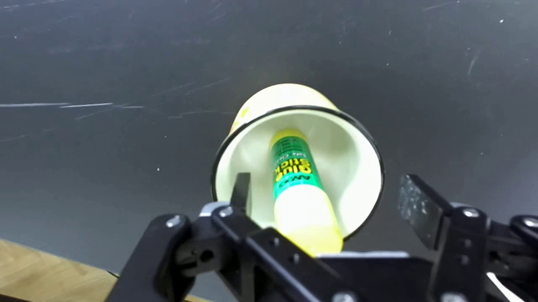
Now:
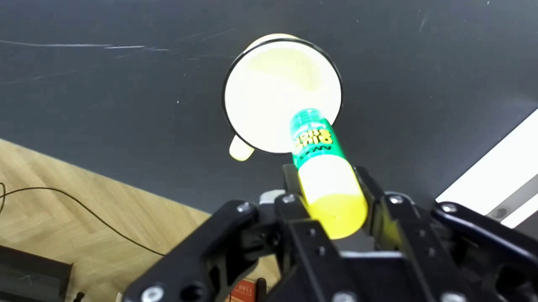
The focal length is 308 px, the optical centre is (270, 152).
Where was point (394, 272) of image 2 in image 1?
on the gripper
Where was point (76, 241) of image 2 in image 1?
[68, 283]
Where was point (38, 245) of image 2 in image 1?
[28, 288]
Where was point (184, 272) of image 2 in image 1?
on the gripper
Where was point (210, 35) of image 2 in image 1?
[197, 86]
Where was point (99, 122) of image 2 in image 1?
[60, 195]
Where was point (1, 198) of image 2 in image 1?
out of view
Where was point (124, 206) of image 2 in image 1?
hidden
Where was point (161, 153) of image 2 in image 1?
[140, 229]
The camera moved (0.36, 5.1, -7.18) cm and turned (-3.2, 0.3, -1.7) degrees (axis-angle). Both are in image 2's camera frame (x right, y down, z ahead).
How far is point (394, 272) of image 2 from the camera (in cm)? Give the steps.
In image 1: it moves with the camera, so can't triangulate
Estimated depth ≈ 8.9 cm
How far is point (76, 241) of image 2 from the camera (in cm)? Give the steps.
In image 1: (68, 283)
Lens distortion: small
Without the rotation = (68, 283) rotated by (3.2, -0.3, 1.7) degrees = (67, 258)
Shift in y = 258 - 241 = 17 px
Pixels from centre = 258 - 152 = 106 px
Depth = (focal length · move down - pixels from centre · move ahead) / shift = (308 · 5.1 - 106 · (-7.18)) / 17 = (1570.8 - (-761.08)) / 17 = 2331.88 / 17 = 137.2 cm
